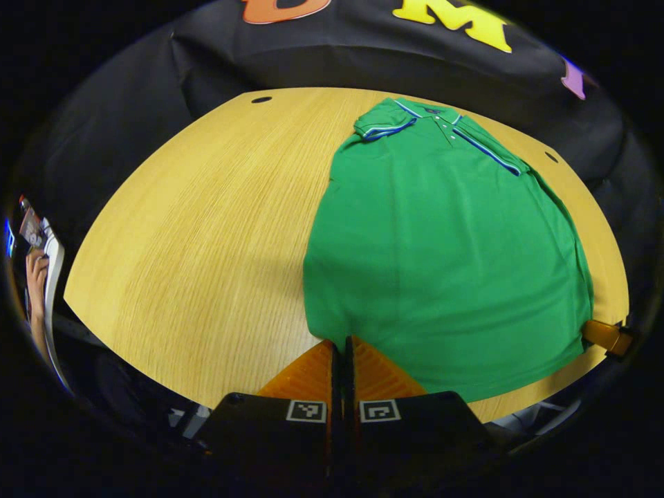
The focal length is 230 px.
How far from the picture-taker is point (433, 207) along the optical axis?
7.53 inches

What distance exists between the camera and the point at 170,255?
174mm

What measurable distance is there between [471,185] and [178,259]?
0.32 meters

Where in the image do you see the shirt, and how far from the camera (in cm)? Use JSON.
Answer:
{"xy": [442, 241], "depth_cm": 17.0}

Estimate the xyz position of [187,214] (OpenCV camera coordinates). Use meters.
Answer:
(-0.159, -0.044, 0.202)

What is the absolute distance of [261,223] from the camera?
0.19 m

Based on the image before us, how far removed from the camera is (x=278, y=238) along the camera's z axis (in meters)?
0.18

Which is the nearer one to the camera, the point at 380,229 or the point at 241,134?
the point at 380,229

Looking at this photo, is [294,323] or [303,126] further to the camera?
[303,126]

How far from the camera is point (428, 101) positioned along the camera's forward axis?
429 mm

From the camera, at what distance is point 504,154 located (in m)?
0.24

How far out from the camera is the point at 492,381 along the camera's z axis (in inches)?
3.97

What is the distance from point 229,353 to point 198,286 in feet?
0.22

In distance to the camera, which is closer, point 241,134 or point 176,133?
point 241,134

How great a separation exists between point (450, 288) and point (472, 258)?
4.1cm

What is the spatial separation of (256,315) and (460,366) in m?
0.15

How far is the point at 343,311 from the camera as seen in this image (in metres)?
0.14

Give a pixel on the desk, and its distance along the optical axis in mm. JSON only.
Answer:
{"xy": [192, 229], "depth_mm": 190}

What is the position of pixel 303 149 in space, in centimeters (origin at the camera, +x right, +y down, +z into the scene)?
(-3.8, -14.5, 25.6)
